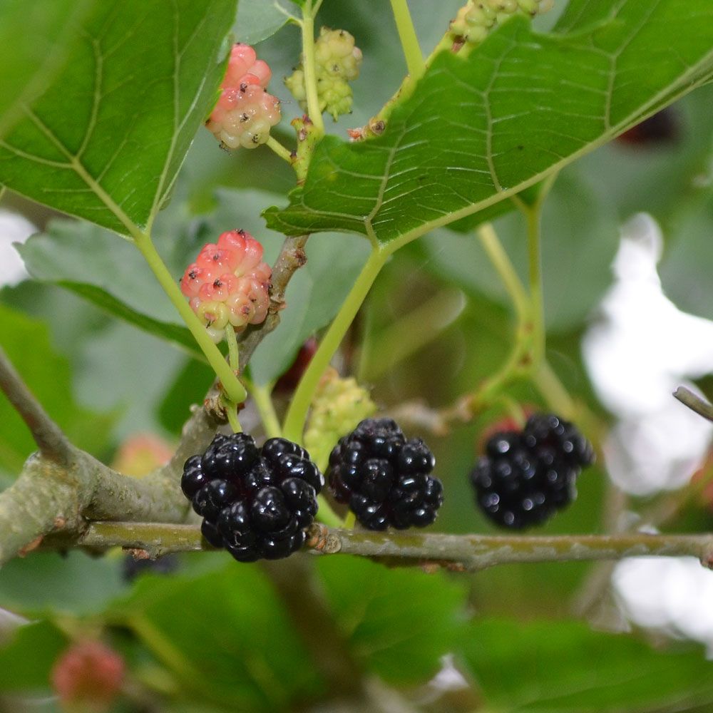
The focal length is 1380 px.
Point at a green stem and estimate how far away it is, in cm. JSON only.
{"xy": [330, 346], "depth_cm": 15.9}
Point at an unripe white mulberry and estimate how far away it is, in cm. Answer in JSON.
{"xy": [229, 283], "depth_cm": 15.5}
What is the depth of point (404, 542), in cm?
15.9
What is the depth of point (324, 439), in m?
0.176
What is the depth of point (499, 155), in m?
0.151
